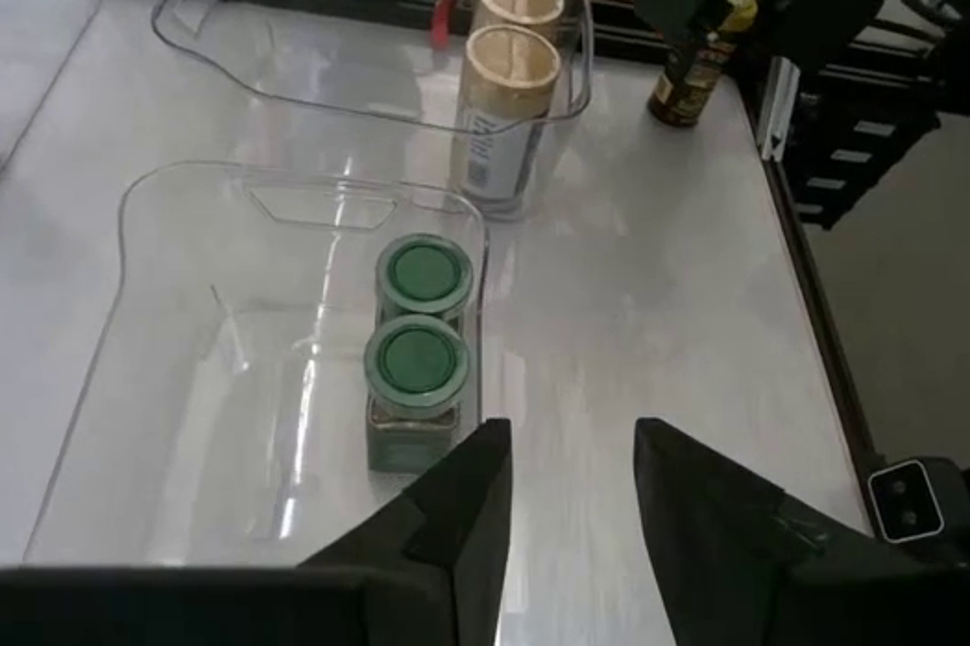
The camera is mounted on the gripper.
<question>How far is the tan-lidded jar @ (512,58) from where the picture was taken? Answer in cm.</question>
<answer>approx. 36.1 cm</answer>
<question>How far is the lid @ (414,357) from where the picture was taken? Answer in cm.</question>
<answer>approx. 25.5 cm</answer>
<question>need width of the lid @ (414,357)
Answer in cm.</question>
<answer>approx. 4.3 cm</answer>
